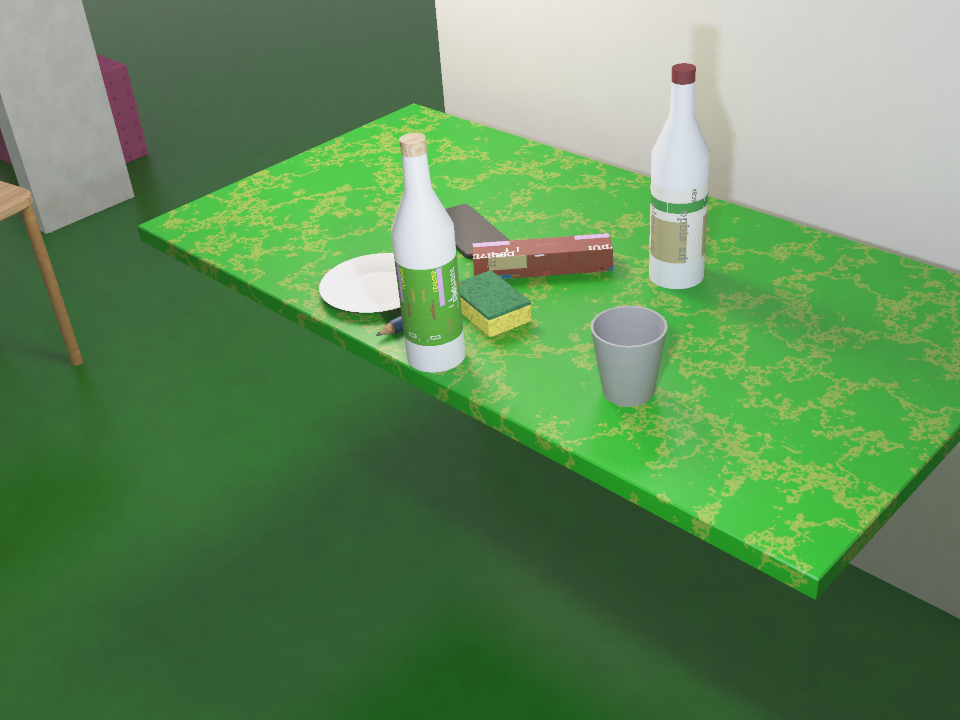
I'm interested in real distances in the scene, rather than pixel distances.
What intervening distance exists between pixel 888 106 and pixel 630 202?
1.315ft

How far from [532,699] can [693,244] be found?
81.5 centimetres

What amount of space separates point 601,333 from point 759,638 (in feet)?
2.75

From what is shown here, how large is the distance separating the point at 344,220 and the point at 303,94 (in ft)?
8.37

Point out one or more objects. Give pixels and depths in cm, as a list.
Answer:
- cup (628, 364): 128.8 cm
- plate (362, 284): 160.5 cm

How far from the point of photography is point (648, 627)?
1955 millimetres

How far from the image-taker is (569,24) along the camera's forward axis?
75.83 inches

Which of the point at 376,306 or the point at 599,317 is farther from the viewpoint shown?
the point at 376,306

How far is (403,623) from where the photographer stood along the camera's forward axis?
2001mm

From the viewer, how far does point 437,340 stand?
139.3 cm

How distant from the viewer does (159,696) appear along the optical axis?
190.4 centimetres

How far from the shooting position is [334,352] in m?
2.73

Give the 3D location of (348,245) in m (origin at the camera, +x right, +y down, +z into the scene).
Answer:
(-0.201, -0.175, 1.713)

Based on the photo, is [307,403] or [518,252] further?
[307,403]

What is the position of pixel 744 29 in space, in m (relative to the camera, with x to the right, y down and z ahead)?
(0.399, -0.498, 1.691)

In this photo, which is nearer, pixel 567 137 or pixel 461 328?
pixel 461 328

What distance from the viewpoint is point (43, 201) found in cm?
331.8

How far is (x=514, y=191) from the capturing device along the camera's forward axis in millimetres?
1825
